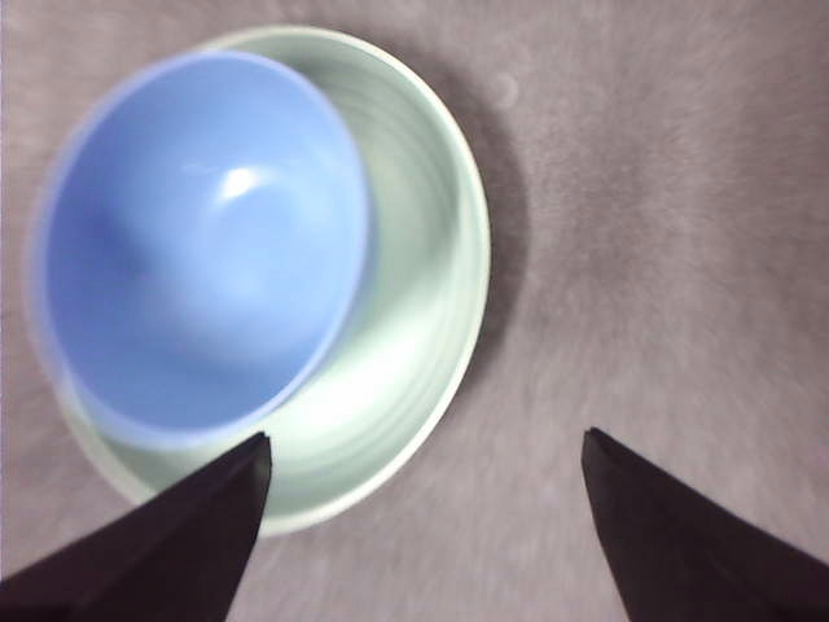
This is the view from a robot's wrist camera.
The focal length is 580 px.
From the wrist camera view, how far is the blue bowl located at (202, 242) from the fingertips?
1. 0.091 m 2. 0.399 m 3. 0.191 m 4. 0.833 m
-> 3.
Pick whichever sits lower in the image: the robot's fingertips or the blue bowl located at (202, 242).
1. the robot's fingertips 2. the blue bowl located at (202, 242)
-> 1.
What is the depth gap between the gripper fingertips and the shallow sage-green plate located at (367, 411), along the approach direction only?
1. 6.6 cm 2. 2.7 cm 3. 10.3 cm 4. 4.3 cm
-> 3.
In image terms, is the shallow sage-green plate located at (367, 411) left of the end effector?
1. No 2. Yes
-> 2.
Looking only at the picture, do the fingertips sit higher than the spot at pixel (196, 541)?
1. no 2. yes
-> 2.
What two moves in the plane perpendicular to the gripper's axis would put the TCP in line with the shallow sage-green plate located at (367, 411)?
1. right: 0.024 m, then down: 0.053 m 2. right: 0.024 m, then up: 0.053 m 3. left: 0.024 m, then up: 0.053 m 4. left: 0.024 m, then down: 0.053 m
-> 4.
